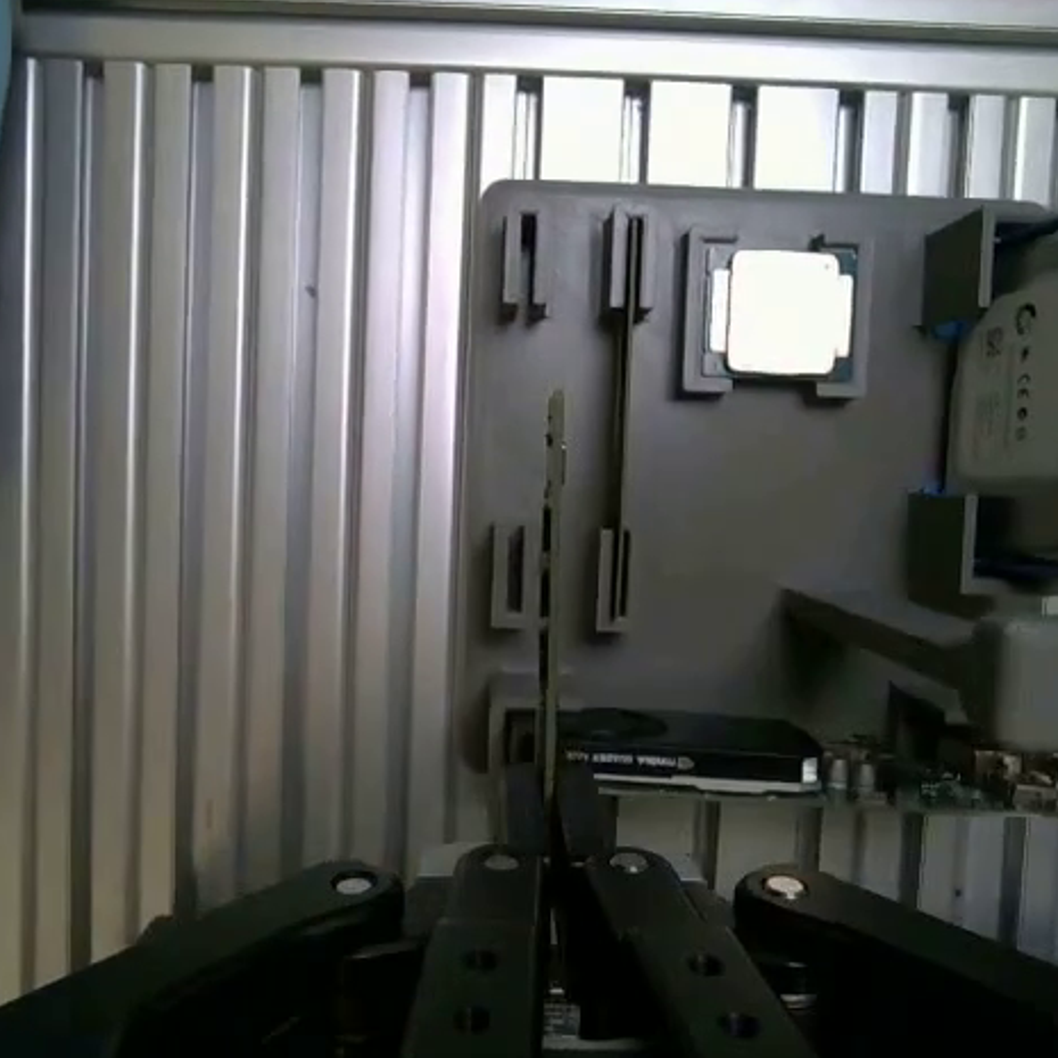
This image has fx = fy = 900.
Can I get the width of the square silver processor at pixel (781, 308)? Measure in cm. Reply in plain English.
To grasp the square silver processor at pixel (781, 308), the gripper must open about 4.9 centimetres.

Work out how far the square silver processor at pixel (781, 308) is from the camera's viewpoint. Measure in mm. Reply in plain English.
The square silver processor at pixel (781, 308) has a depth from the camera of 309 millimetres.

